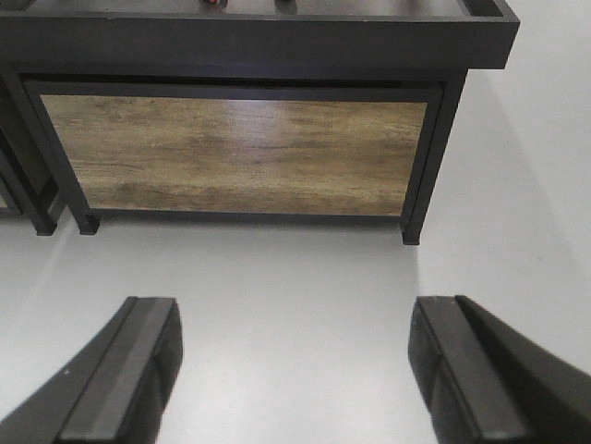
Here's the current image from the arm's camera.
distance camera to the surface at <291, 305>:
1.25 metres.
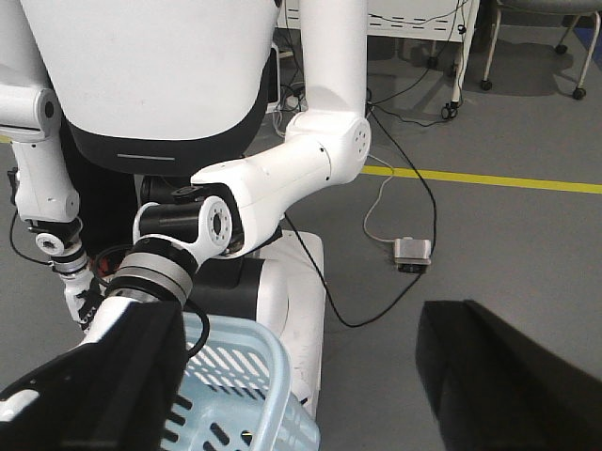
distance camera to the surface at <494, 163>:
1.96 metres.
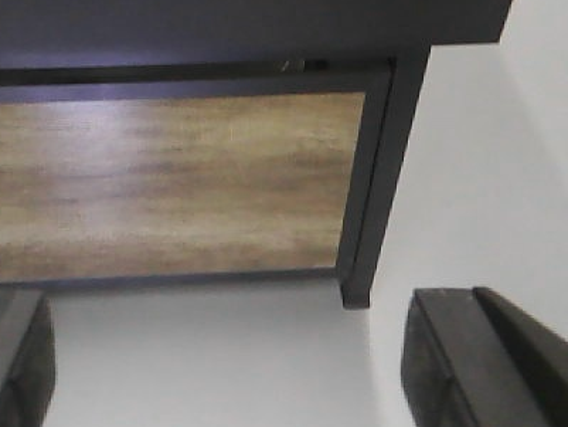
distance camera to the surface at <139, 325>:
1.24 metres.
